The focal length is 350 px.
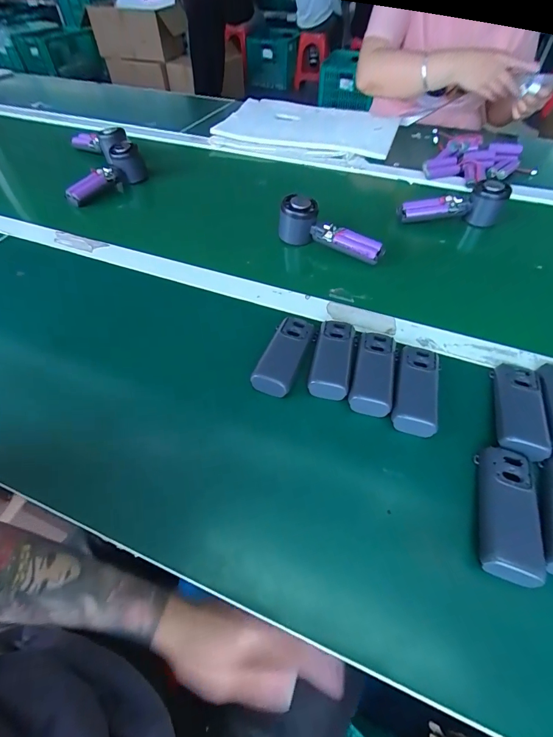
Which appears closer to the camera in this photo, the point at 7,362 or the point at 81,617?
the point at 81,617

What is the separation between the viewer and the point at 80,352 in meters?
0.635

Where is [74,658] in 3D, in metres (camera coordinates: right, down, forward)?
(-0.191, 0.275, 0.328)

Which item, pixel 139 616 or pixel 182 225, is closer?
pixel 139 616

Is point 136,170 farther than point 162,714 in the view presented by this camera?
Yes

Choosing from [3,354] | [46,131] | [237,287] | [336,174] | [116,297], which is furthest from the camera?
[46,131]

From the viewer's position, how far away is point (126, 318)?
1.884 feet

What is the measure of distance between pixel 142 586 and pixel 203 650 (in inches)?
3.36

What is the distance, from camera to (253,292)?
454 millimetres

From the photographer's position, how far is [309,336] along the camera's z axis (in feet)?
1.291

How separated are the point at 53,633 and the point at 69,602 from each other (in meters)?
0.070

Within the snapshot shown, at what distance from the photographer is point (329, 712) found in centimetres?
35.4

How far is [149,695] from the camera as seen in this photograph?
0.311 meters

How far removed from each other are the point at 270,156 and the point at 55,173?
68.0cm

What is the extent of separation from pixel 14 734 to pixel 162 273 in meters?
0.456

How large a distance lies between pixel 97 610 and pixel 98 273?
428 millimetres

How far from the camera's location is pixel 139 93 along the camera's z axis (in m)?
1.015

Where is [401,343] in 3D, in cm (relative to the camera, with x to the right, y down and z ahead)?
(14.3, -2.8, 39.7)

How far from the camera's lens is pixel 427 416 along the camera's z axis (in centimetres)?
32.0

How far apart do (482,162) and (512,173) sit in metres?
0.061

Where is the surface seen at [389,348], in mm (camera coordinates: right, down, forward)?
(123, -22, 376)

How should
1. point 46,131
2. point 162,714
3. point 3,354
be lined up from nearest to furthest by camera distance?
1. point 162,714
2. point 3,354
3. point 46,131

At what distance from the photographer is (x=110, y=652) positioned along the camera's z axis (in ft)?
1.094
